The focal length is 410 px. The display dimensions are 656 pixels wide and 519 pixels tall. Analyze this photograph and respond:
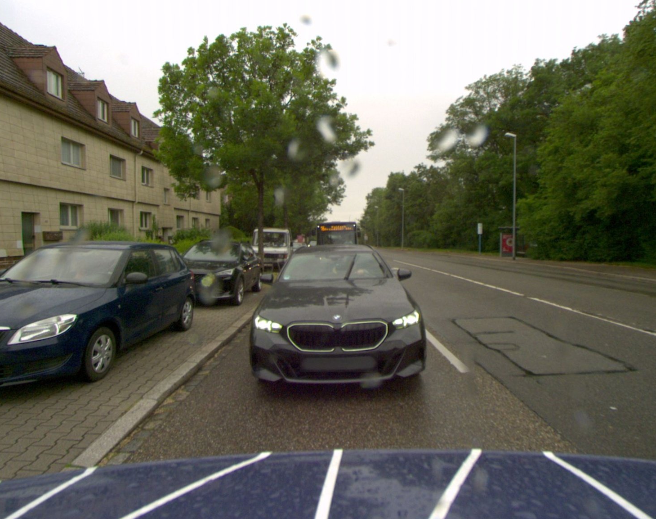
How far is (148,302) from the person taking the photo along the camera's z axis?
5.46 metres

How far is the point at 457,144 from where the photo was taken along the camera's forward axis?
49851 millimetres

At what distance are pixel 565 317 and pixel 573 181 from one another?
1966cm

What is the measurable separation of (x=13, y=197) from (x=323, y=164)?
10.7 meters

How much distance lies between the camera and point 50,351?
153 inches

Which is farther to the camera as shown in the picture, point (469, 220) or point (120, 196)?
point (469, 220)

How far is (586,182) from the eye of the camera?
24.8 meters

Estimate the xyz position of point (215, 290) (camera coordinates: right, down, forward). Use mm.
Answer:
(-2404, 655, 8904)

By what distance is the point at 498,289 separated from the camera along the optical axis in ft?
41.6

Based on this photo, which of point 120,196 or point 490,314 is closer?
point 490,314

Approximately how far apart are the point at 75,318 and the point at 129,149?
20446 mm

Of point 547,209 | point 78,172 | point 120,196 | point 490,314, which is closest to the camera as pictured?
point 490,314

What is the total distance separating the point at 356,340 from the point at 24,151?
626 inches

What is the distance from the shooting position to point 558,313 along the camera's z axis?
8.35m

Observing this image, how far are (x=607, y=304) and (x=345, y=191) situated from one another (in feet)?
106

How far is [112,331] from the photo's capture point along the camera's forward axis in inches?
183

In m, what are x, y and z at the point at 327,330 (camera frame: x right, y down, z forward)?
(0.01, 0.68, 4.02)

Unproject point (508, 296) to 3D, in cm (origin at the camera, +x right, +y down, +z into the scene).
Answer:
(488, 100, 1095)

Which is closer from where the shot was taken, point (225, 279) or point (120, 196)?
point (225, 279)

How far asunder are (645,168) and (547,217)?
10918 millimetres

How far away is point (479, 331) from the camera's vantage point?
7.14m

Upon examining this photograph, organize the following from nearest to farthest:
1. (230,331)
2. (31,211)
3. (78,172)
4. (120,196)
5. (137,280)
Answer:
(137,280) < (230,331) < (31,211) < (78,172) < (120,196)

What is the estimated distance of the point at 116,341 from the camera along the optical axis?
473 centimetres
